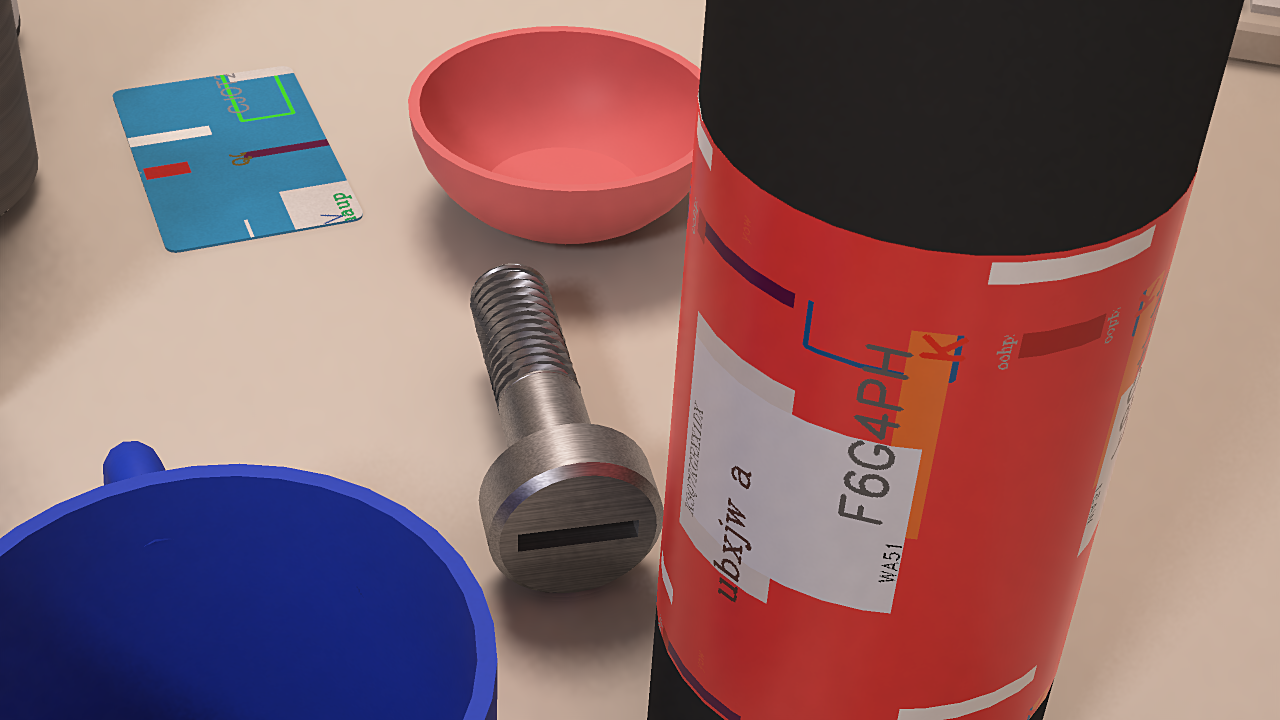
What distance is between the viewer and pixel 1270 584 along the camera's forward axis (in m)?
0.426

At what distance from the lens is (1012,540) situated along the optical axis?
0.298m

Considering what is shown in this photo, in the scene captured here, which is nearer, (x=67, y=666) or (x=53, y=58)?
(x=67, y=666)

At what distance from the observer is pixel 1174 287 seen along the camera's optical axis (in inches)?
20.24

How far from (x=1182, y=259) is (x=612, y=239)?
15.8cm

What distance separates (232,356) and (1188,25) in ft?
0.939

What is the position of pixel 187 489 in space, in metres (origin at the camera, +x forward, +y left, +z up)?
(0.312, 0.075, -0.021)

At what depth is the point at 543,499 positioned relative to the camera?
39.1 cm

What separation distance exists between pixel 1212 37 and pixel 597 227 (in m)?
0.254

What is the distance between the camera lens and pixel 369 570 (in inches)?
12.54

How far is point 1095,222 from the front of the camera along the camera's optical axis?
260mm

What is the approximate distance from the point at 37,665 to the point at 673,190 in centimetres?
23.0

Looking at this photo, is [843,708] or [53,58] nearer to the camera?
[843,708]

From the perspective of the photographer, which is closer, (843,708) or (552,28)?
(843,708)

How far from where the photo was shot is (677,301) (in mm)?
498

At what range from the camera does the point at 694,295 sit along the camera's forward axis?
11.77 inches

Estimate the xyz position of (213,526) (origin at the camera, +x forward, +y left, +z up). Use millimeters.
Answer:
(319, 72, -28)
